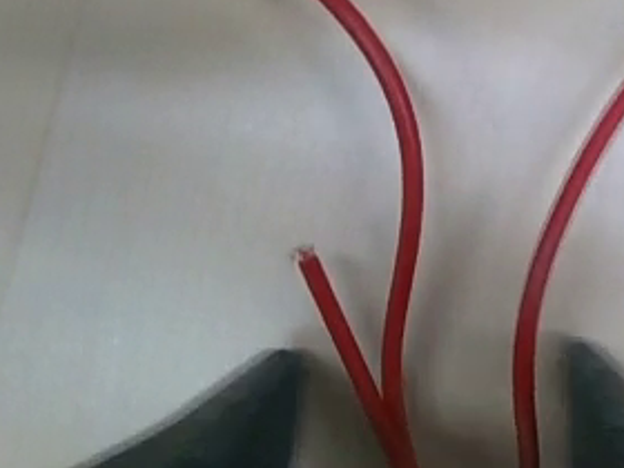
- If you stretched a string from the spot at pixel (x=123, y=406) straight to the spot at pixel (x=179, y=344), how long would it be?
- ~1.5 centimetres
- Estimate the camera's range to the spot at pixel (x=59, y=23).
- ~16.1 centimetres
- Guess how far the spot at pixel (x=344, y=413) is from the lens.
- ~15.7 centimetres
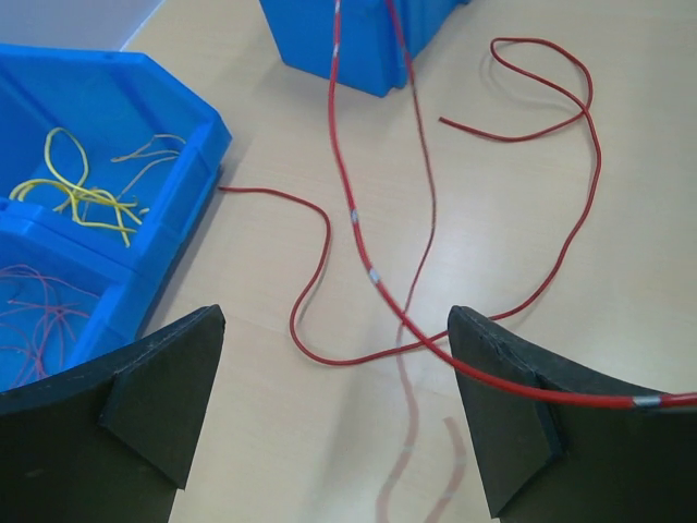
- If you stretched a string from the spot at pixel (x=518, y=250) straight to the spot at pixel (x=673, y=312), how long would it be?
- ~10.7 centimetres
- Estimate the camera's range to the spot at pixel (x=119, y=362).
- ~9.4 centimetres
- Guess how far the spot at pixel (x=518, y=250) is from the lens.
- ~32.0 centimetres
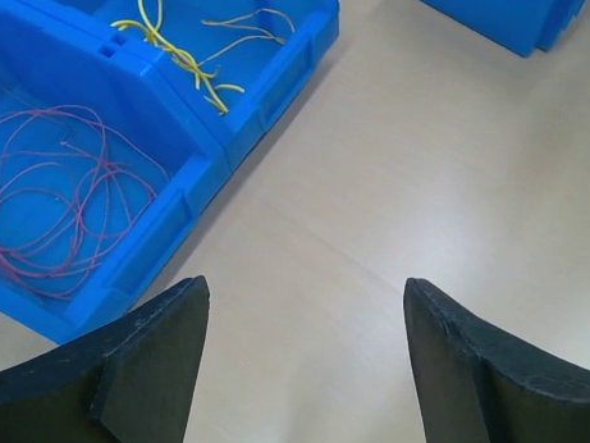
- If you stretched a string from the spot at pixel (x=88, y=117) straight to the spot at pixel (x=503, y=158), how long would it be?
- ~32.3 centimetres
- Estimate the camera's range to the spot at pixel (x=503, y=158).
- ~37.3 centimetres
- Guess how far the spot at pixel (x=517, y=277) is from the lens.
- ~33.0 centimetres
